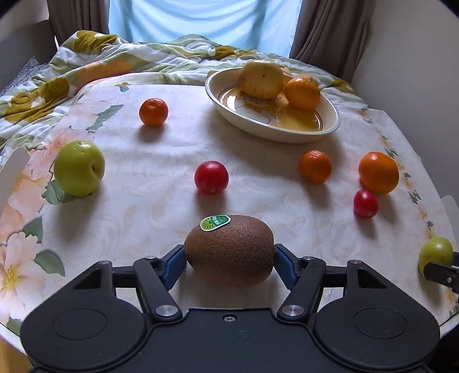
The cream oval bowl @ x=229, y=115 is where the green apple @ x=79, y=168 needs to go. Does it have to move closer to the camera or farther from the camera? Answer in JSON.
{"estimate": "farther"}
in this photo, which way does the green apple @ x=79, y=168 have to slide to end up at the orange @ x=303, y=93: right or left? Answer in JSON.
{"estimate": "right"}
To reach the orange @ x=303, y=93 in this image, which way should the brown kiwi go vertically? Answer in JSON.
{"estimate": "up"}
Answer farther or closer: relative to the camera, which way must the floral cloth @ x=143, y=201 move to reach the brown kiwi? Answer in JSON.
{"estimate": "closer"}
